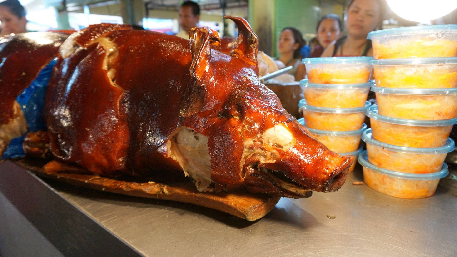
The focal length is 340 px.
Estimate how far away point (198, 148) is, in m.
0.415
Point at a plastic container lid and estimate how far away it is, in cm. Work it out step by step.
Position in the image: (402, 175)
Edge pixels: (359, 163), (446, 175)
Size in pixels = √((446 − 359)² + (175 − 163)²) = 88 px
True size ≈ 12.5 cm
Depth = focal length × true size ÷ size in pixels = 340 × 12.5 ÷ 88 = 48.3 cm
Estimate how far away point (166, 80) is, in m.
0.448
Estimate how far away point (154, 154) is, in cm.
44.8
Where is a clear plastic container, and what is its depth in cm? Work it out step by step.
Position in the image: (405, 156)
Edge pixels: (366, 149), (443, 160)
Size in pixels = √((443 − 366)² + (160 − 149)²) = 78 px
True size ≈ 11.0 cm
Depth = focal length × true size ÷ size in pixels = 340 × 11.0 ÷ 78 = 47.9 cm
